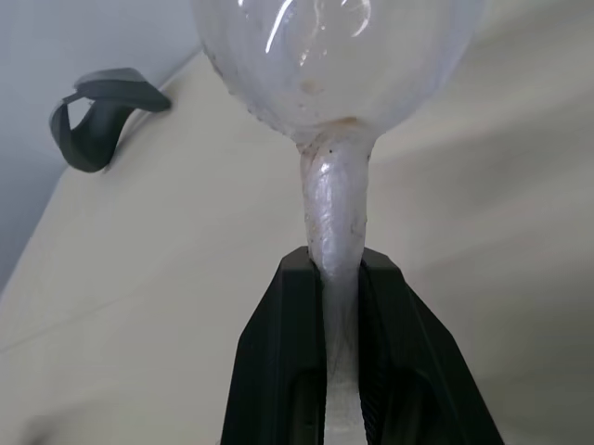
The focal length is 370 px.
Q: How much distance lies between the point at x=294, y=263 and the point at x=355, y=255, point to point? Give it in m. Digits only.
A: 0.013
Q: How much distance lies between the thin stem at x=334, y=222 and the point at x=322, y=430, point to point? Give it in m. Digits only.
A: 0.037
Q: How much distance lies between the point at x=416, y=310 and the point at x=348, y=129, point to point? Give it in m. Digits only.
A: 0.038
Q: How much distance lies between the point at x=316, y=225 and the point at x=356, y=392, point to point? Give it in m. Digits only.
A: 0.036
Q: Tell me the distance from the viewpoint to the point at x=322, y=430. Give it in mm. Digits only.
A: 63
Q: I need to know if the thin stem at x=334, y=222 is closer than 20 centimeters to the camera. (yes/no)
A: yes
